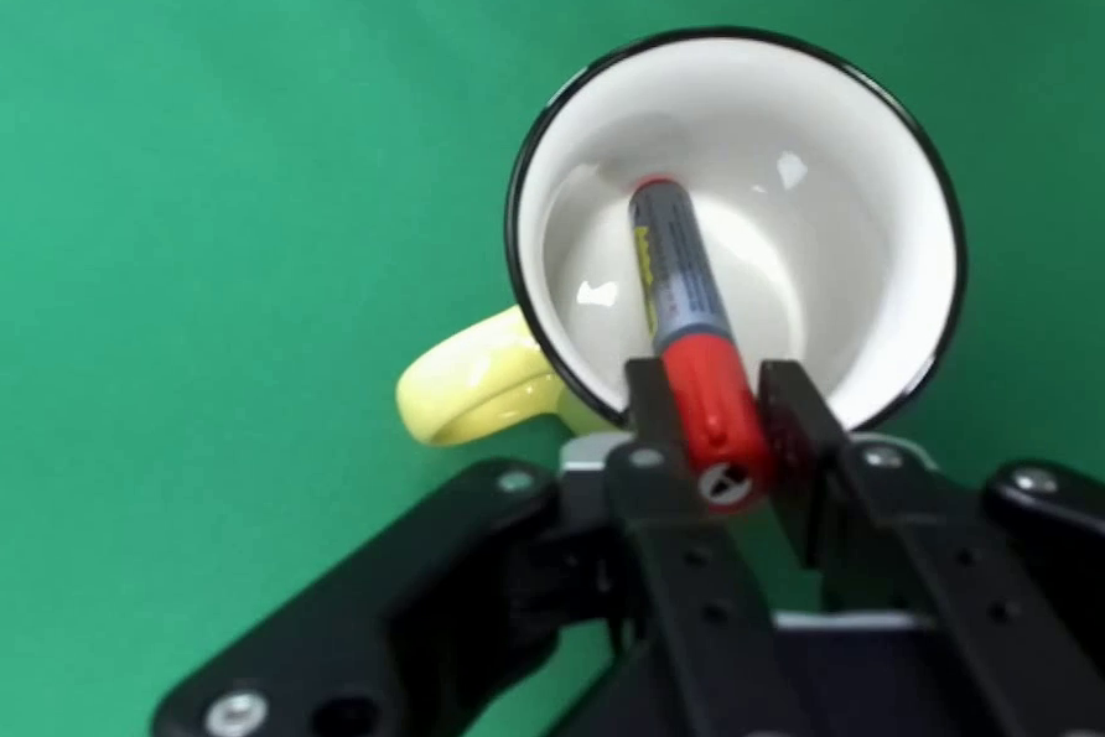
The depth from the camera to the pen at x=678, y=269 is 18.2 centimeters.
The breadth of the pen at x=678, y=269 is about 1.4 centimeters.
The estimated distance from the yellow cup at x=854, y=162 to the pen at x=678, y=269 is 4.4 centimeters.
